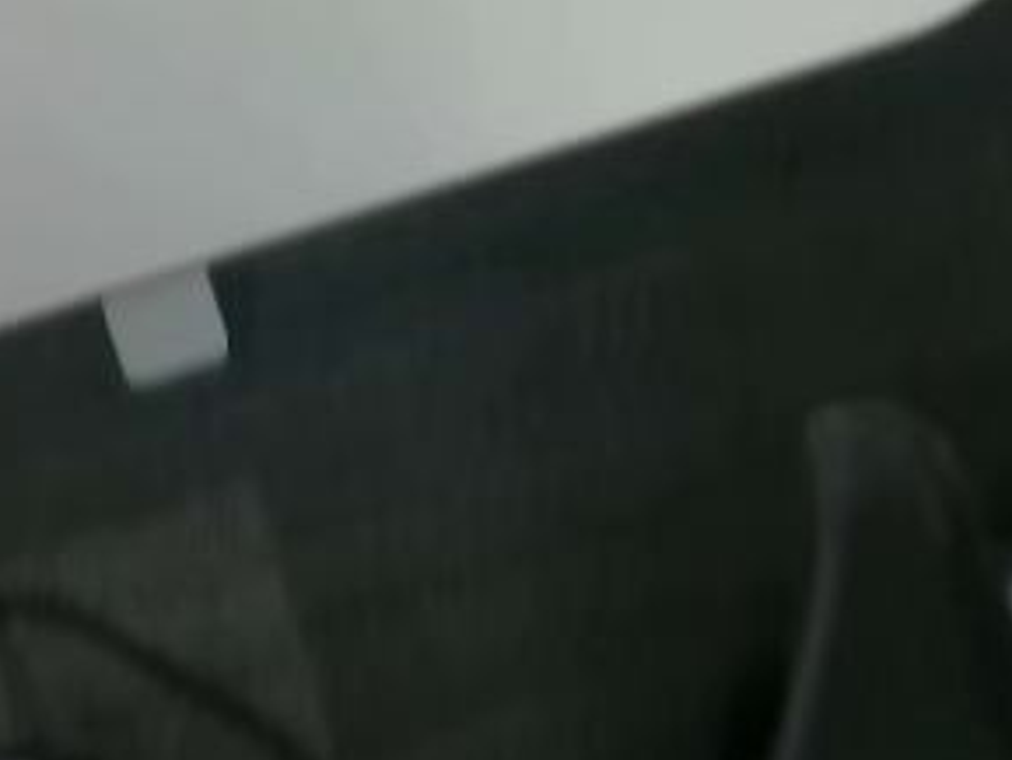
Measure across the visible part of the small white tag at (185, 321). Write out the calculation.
Real size ≈ 7.3 cm
Edges: (114, 343), (225, 310)
Apparent size = √((225 − 114)² + (343 − 310)²) = 116 px
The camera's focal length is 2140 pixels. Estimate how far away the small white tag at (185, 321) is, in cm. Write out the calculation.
Distance = focal length × real size ÷ apparent size = 2140 × 7.3 ÷ 116 = 134.7 cm
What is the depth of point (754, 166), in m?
1.369
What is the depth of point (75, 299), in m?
0.442
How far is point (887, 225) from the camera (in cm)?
136.4
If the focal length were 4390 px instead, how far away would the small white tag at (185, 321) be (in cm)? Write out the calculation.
Distance = focal length × real size ÷ apparent size = 4390 × 7.3 ÷ 116 = 276.3 cm
